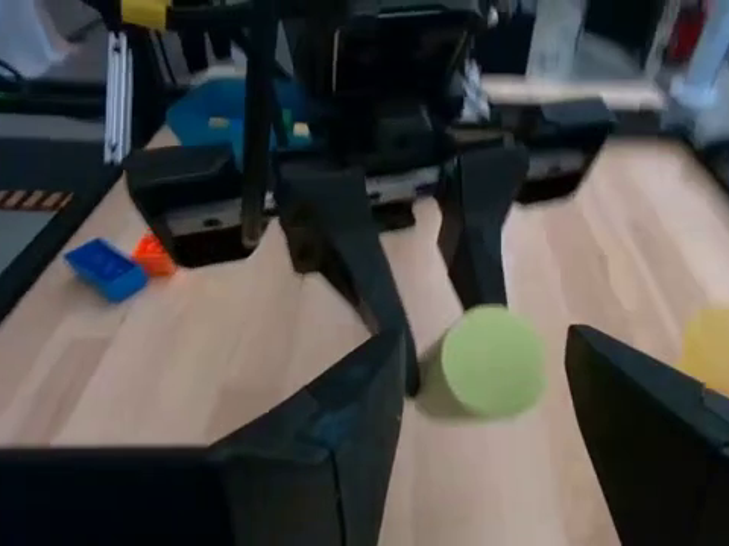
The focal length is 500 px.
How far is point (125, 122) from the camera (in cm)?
63.0
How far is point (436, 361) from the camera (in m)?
0.134
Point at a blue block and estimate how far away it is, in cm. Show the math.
Pixel: (107, 270)
Endpoints: (78, 247), (136, 292)
Apparent size = √((136 − 78)² + (292 − 247)²) = 73 px
Real size ≈ 6.5 cm
Distance from the camera = focal length × real size / apparent size = 500 × 6.5 / 73 = 44.5 cm
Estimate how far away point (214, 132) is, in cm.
59.0
